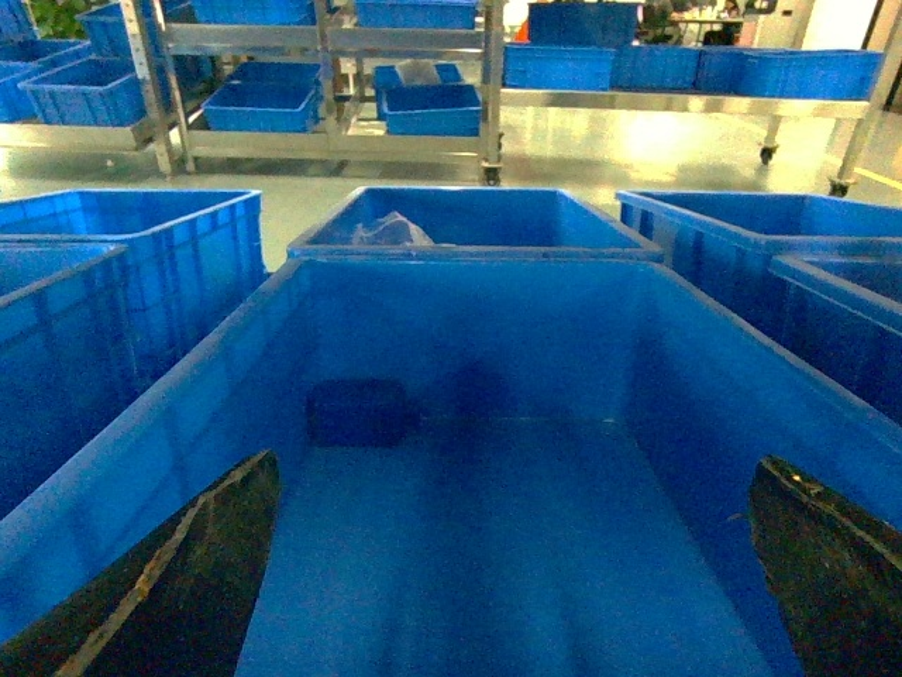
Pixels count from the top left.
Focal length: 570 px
Q1. How far am I from the large bright-blue plastic crate at x=169, y=437, measured at the fingertips, in cm?
A1. Around 19.7cm.

